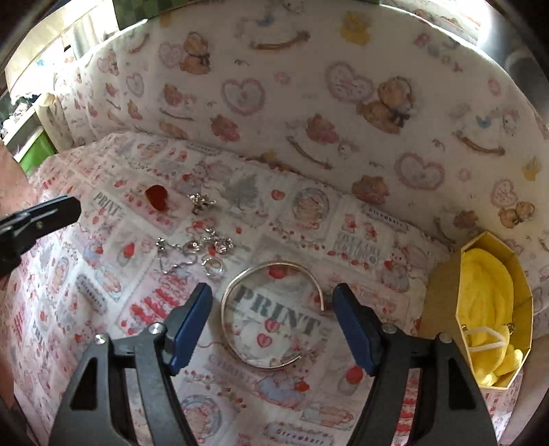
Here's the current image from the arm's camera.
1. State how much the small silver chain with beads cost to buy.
I can't tell what the chain cost from the photo.
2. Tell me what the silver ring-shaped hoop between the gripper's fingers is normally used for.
A hoop like that is normally worn as jewellery or used as a ring to hold things such as keys or charms.
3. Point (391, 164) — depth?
11.7 centimetres
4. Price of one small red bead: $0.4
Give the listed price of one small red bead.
$0.4
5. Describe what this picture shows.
A black two-fingered gripper is poised over a silver hoop on a patterned cloth with bears and hearts, with a small beaded silver chain, a red piece and a box holding something yellow nearby.
